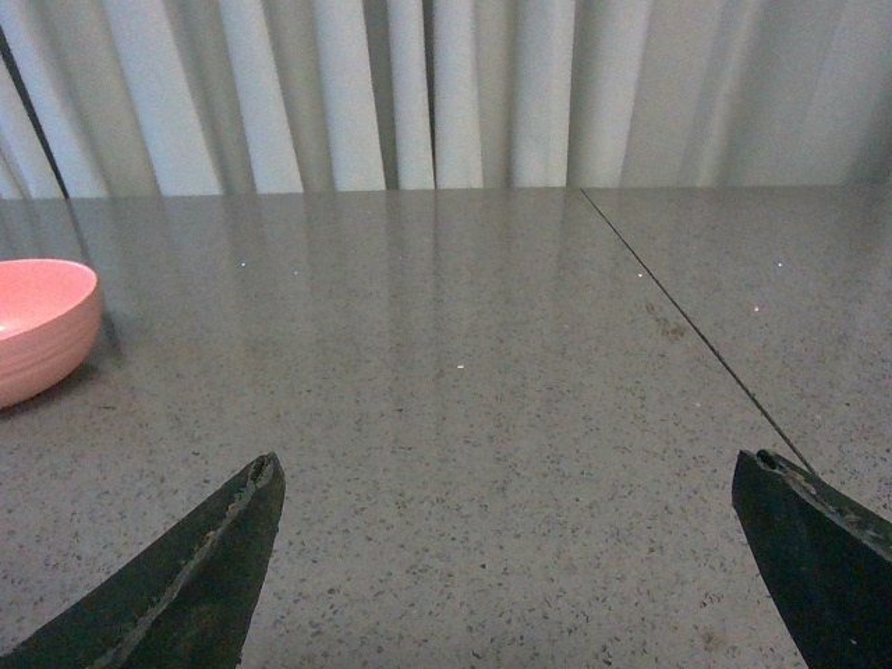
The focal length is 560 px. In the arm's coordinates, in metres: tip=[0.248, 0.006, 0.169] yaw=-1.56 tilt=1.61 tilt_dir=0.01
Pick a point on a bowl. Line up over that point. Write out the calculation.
Bowl: pixel (57, 337)
Where the gripper would land: below the picture
Offset right in the picture ~ -0.229 m
Offset up in the picture ~ 0.192 m
Picture right, in the arm's axes = (cos(yaw), sin(yaw)) = (cos(-1.56), sin(-1.56)) = (0.011, -1.000)
Picture up, in the arm's axes = (-sin(yaw), cos(yaw)) = (1.000, 0.011)
Move = offset right * picture right + offset up * picture up = -0.229 * (0.011, -1.000) + 0.192 * (1.000, 0.011) = (0.189, 0.231) m
Goal = tip + move = (0.248, 0.006) + (0.189, 0.231) = (0.437, 0.237) m
Distance to move = sqrt(0.189**2 + 0.231**2) = 0.298 m
Lined up already (within 0.02 m)? 0.298 >= 0.02, so no
